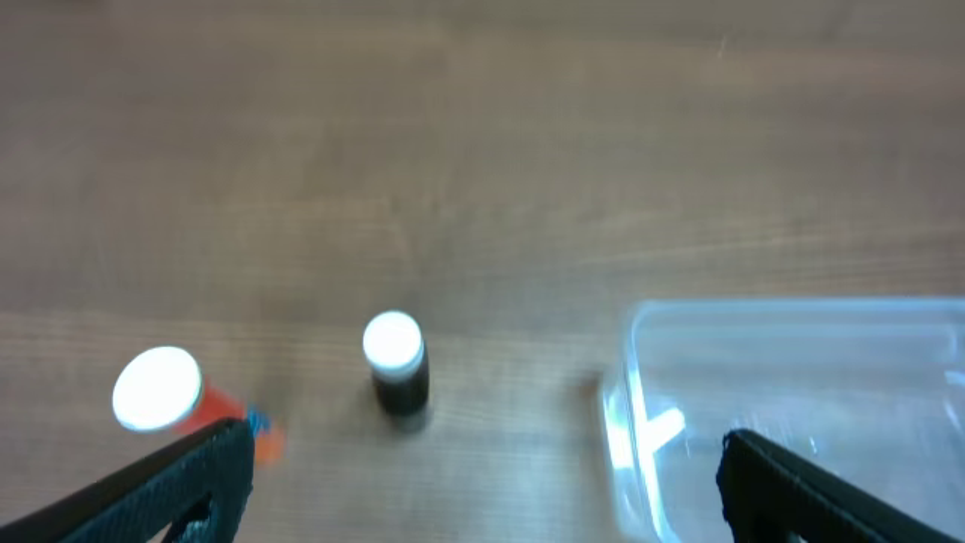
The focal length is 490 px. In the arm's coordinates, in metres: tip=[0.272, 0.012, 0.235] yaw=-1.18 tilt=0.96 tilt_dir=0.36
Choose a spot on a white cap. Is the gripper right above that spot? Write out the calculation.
White cap: pixel (159, 382)
Where the gripper would land: (464, 512)
Gap right in the picture: about -0.134 m
Gap up in the picture: about 0.042 m
Picture right, in the arm's axes = (cos(yaw), sin(yaw)) = (cos(-1.18), sin(-1.18)) = (0.381, -0.925)
Picture up, in the arm's axes = (-sin(yaw), cos(yaw)) = (0.925, 0.381)
Move = gap right * picture right + gap up * picture up = -0.134 * (0.381, -0.925) + 0.042 * (0.925, 0.381) = (-0.012, 0.140) m
Goal = tip + move = (0.272, 0.012) + (-0.012, 0.140) = (0.260, 0.152) m
Length of the move = sqrt((-0.012)^2 + 0.140^2) = 0.141 m
Lined up (within 0.02 m)? 0.141 >= 0.02, so no
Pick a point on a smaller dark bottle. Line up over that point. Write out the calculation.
Smaller dark bottle: pixel (394, 346)
Where the gripper would land: (464, 512)
Gap right in the picture: about -0.038 m
Gap up in the picture: about 0.070 m
Picture right, in the arm's axes = (cos(yaw), sin(yaw)) = (cos(-1.18), sin(-1.18)) = (0.381, -0.925)
Picture up, in the arm's axes = (-sin(yaw), cos(yaw)) = (0.925, 0.381)
Move = gap right * picture right + gap up * picture up = -0.038 * (0.381, -0.925) + 0.070 * (0.925, 0.381) = (0.050, 0.062) m
Goal = tip + move = (0.272, 0.012) + (0.050, 0.062) = (0.322, 0.074) m
Length of the move = sqrt(0.050^2 + 0.062^2) = 0.080 m
Lined up before moving (within 0.02 m)? 0.080 >= 0.02, so no
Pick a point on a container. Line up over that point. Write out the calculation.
Container: pixel (833, 374)
Where the gripper would land: (464, 512)
Gap right in the picture: about 0.273 m
Gap up in the picture: about 0.095 m
Picture right, in the arm's axes = (cos(yaw), sin(yaw)) = (cos(-1.18), sin(-1.18)) = (0.381, -0.925)
Picture up, in the arm's axes = (-sin(yaw), cos(yaw)) = (0.925, 0.381)
Move = gap right * picture right + gap up * picture up = 0.273 * (0.381, -0.925) + 0.095 * (0.925, 0.381) = (0.192, -0.216) m
Goal = tip + move = (0.272, 0.012) + (0.192, -0.216) = (0.464, -0.204) m
Length of the move = sqrt(0.192^2 + (-0.216)^2) = 0.289 m
Lined up before moving (within 0.02 m)? 0.289 >= 0.02, so no
